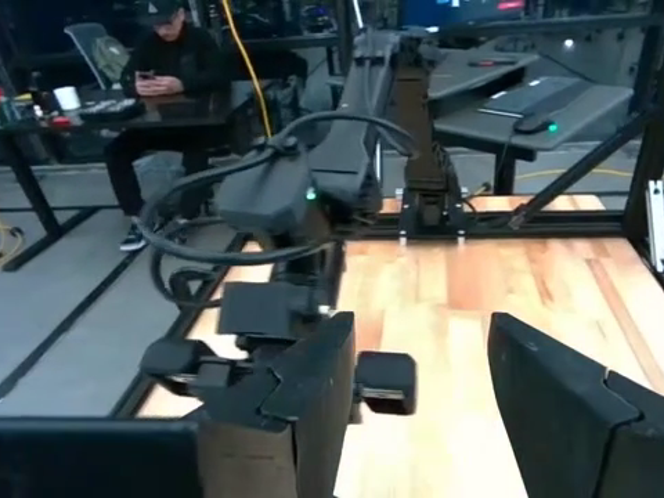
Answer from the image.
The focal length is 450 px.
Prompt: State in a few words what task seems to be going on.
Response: Robot arm setup, no object being handled

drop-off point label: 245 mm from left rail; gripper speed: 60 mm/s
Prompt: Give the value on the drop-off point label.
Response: 245 mm

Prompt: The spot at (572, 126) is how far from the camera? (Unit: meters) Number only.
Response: 1.05

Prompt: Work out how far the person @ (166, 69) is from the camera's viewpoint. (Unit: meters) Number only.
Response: 2.50

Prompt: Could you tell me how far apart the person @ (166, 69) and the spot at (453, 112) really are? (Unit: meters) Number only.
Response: 1.83

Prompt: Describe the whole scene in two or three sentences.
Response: Black gripper fingers reach over a light wooden tabletop, with a dark robot arm and looping black cables nearby. In the background, a person in dark clothes and a cap sits at a desk looking at a phone. Other desks, a computer mouse and yellow cables can be seen around the room.

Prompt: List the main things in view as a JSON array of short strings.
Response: ["black gripper fingers", "robot arm", "wooden tabletop", "seated person", "phone", "desks", "computer mouse", "white cup", "black cables", "yellow cables"]

